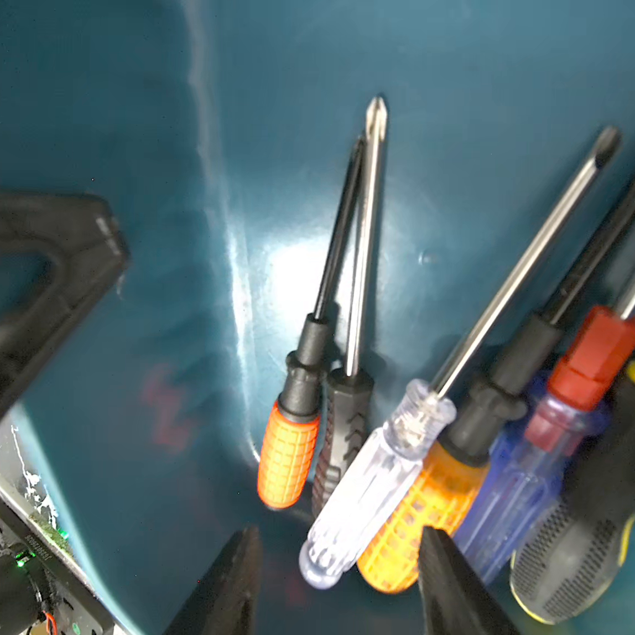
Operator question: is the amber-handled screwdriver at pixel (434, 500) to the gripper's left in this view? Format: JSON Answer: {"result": false}
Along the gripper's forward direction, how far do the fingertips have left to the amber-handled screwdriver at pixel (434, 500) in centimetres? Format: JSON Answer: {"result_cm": 1.6}
